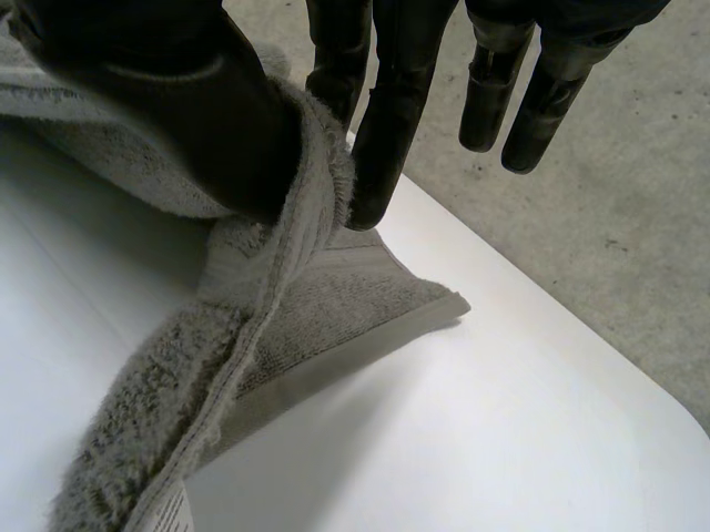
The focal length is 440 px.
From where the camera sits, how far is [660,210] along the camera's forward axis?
1.789 ft

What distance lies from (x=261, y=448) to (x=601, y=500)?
0.855 ft

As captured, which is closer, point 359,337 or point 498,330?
point 359,337

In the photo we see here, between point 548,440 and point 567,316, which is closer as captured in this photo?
point 548,440

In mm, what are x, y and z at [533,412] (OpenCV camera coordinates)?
(147, 122, 352)

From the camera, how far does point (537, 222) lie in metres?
0.617

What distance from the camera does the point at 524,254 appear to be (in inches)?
25.01

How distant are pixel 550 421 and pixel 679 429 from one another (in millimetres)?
276

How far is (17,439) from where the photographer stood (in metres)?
0.156

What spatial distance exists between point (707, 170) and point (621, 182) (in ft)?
0.285

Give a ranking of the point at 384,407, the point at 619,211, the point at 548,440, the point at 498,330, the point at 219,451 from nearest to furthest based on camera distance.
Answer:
the point at 219,451
the point at 384,407
the point at 548,440
the point at 498,330
the point at 619,211

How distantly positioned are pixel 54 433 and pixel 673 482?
484mm

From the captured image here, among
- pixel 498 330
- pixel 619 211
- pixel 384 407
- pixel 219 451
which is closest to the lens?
pixel 219 451

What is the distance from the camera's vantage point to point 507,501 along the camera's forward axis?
0.855 feet

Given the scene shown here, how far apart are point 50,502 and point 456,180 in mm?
609

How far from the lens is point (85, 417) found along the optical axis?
17.2cm

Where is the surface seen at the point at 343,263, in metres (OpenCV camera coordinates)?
(-0.006, 0.001, 0.345)

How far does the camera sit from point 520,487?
0.908 ft

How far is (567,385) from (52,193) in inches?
17.90

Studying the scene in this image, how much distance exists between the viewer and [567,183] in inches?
23.14

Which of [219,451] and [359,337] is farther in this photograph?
[359,337]

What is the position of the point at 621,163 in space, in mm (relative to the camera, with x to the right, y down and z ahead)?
(345, -126, 553)

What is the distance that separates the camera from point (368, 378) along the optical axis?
10.81 inches
